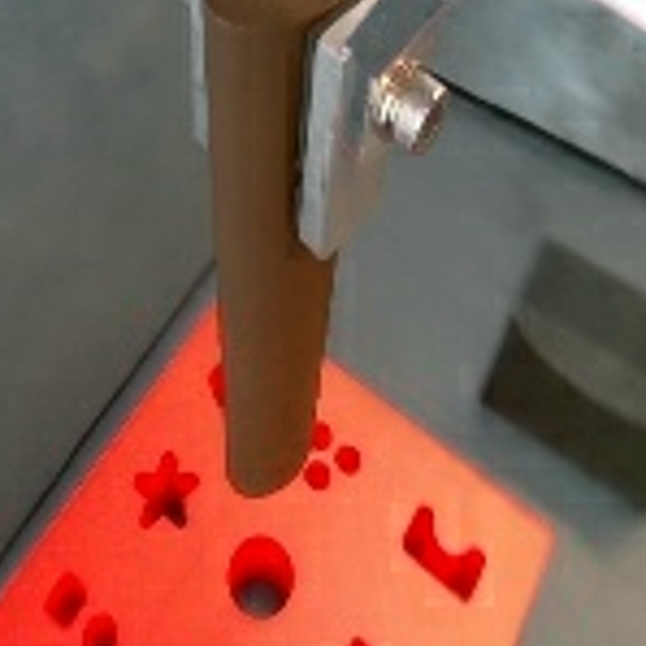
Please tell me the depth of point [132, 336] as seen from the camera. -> 47.0 cm.
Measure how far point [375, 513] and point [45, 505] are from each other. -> 21.0 cm.
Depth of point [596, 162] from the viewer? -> 62.0 cm.
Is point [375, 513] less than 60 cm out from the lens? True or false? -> True.
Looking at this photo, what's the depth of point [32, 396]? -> 41.8 cm.
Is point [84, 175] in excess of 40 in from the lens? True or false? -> False.
